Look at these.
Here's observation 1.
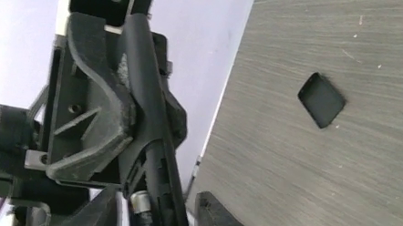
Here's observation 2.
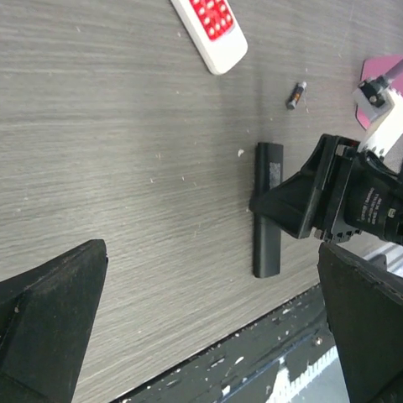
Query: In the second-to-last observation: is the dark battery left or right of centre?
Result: left
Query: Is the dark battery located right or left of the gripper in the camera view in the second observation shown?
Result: right
